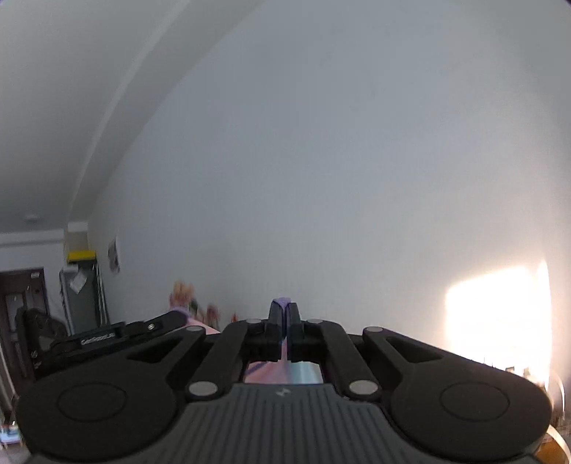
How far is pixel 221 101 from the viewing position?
1.199m

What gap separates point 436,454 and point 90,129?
237.1 cm

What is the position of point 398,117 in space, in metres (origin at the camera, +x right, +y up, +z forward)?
(0.343, 0.352, 0.734)

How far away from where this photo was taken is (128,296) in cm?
215.5

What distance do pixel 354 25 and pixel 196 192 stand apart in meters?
1.071

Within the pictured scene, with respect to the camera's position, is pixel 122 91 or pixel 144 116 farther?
pixel 144 116

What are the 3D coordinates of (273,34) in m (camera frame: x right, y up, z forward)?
(-0.052, 0.860, 0.968)

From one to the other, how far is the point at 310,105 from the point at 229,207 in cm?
56.7

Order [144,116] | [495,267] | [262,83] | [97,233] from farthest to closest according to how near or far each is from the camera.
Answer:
1. [97,233]
2. [144,116]
3. [262,83]
4. [495,267]

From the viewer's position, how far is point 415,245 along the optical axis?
29.52 inches

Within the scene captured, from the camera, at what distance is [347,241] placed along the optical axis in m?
0.885

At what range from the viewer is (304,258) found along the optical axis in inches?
39.00

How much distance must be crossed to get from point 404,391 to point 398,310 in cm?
83.4

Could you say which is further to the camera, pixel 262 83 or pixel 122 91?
pixel 122 91

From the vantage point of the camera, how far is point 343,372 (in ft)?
0.202

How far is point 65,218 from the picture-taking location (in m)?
2.953

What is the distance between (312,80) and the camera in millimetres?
894

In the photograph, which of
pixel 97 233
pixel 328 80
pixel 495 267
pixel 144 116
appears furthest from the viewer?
pixel 97 233

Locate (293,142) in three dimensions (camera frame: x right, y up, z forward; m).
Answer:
(0.028, 0.329, 0.977)

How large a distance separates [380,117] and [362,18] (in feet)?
1.340

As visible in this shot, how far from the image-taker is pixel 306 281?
0.994 meters

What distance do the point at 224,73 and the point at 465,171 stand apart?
3.746ft
